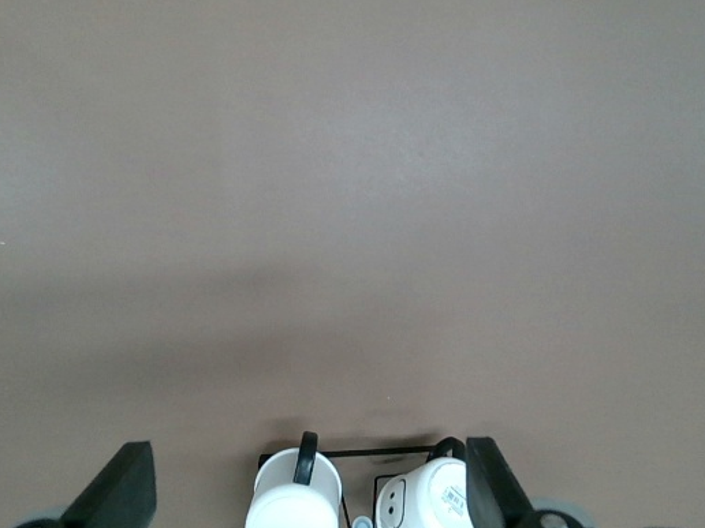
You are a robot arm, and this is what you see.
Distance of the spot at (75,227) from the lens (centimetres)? Roughly 59.3 cm.
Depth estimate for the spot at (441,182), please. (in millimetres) Approximately 603 mm.
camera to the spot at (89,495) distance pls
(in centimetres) About 11.9 cm from the camera.
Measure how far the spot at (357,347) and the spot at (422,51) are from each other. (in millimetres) They're about 345 mm apart.
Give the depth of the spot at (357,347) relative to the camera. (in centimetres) Roughly 62.6 cm.
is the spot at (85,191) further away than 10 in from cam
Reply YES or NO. YES.
